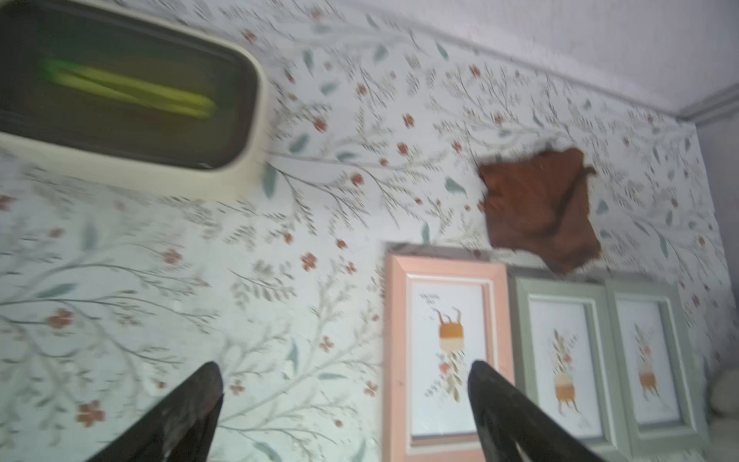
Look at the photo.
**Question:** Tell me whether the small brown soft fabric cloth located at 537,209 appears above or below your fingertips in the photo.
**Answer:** above

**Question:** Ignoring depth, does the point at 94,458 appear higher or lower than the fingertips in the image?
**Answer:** lower

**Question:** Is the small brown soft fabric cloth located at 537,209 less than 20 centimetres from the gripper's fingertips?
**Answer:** nope

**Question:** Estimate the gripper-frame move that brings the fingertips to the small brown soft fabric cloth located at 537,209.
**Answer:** right 23.4 centimetres, down 3.8 centimetres and forward 23.8 centimetres

